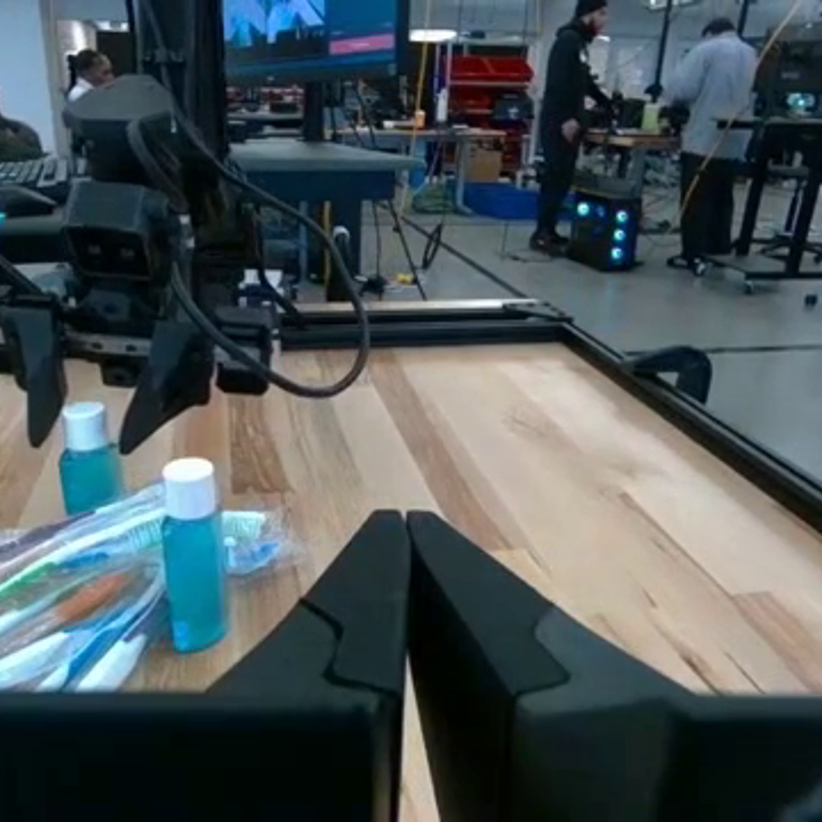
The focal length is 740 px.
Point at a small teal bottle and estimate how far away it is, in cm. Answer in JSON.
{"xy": [192, 549], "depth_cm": 33.5}
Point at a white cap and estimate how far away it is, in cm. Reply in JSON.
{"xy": [188, 476], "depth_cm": 32.6}
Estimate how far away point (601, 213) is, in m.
4.96
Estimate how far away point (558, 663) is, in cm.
6.3
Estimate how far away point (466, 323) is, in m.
0.83
